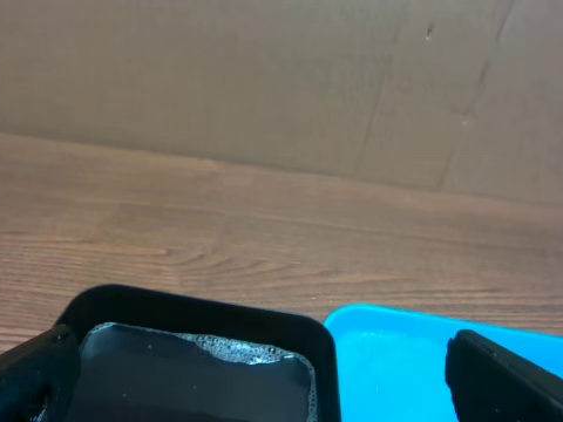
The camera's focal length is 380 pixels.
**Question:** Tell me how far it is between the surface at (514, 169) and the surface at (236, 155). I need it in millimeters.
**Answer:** 463

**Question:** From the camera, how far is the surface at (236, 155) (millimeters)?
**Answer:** 626

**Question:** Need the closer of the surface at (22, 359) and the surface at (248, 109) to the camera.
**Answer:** surface at (22, 359)

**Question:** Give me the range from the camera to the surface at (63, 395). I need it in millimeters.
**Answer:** 86

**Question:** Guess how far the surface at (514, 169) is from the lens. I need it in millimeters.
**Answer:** 649

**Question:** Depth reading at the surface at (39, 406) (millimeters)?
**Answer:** 78

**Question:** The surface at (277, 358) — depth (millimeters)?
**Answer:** 290

